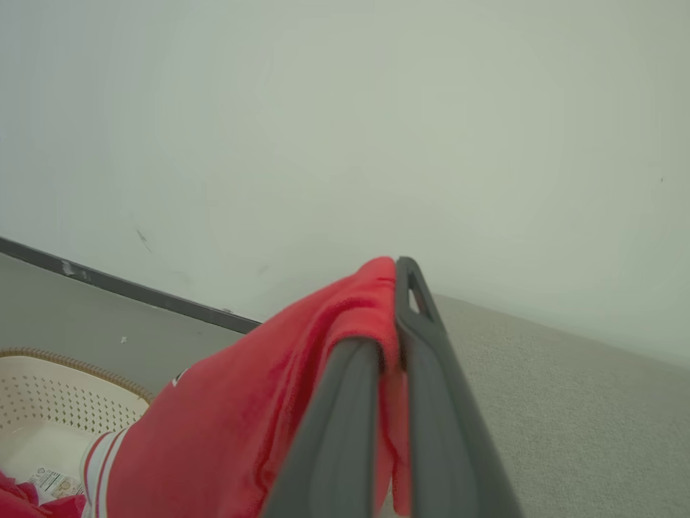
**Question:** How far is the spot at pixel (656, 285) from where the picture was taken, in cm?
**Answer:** Maybe 49.7 cm.

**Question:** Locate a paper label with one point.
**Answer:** (54, 482)

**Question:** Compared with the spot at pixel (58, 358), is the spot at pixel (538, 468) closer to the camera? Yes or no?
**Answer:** Yes.

